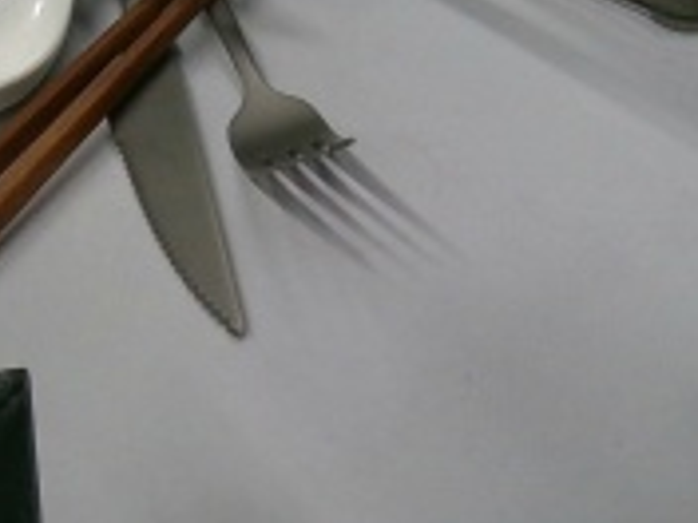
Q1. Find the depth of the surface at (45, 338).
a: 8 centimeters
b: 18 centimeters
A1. b

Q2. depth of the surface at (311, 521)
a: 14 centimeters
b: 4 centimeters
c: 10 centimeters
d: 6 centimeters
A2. a

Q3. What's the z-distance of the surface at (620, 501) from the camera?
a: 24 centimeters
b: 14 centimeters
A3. b

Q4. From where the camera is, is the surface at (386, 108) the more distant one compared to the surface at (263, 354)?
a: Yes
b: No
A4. a

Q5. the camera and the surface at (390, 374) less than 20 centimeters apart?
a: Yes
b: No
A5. a

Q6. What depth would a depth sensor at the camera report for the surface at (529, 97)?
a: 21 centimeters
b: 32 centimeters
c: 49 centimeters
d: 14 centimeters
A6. a

